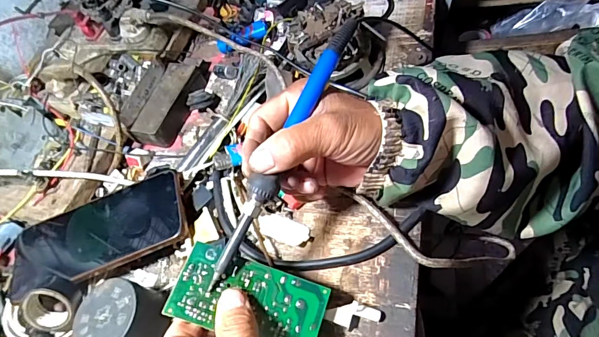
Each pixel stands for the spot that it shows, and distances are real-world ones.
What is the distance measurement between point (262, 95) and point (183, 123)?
0.349 ft

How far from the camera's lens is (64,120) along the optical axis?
0.484 meters

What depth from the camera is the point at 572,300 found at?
0.486 metres

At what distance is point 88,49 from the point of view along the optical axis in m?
0.515

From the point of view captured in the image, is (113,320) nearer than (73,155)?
Yes

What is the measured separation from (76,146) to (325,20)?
1.006 ft

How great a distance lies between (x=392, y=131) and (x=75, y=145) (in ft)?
1.195

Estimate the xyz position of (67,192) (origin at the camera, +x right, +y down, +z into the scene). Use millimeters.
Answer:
(-239, 25, 432)

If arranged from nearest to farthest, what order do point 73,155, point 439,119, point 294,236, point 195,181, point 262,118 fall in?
point 439,119, point 262,118, point 294,236, point 195,181, point 73,155

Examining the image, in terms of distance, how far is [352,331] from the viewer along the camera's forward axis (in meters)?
0.300

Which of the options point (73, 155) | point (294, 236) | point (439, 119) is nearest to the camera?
point (439, 119)

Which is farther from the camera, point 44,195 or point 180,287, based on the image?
point 44,195

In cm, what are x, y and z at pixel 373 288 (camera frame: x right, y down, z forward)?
(5.9, 9.4, 31.1)

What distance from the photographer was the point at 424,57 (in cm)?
42.0

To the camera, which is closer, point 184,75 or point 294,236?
point 294,236

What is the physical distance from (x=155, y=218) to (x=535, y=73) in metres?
0.359

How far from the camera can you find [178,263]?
37.8cm

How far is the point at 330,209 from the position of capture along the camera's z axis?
35.8 cm

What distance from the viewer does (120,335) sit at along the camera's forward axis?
1.008 feet

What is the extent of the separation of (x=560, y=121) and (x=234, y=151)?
28.9 cm

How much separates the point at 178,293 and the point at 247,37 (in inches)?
13.50

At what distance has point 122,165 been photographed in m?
0.467

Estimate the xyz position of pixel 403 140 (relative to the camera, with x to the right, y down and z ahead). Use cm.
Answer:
(7.5, -2.0, 27.9)
